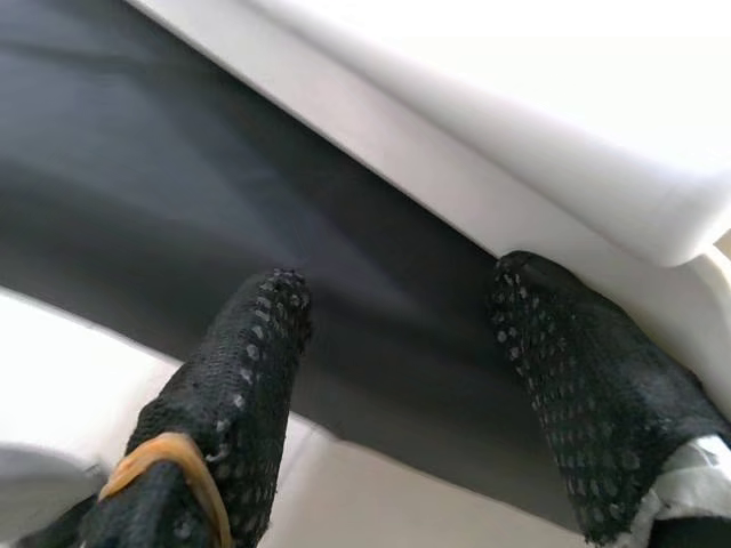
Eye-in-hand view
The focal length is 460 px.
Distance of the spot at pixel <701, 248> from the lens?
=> 0.06 metres.
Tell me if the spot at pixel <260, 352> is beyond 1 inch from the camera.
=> yes
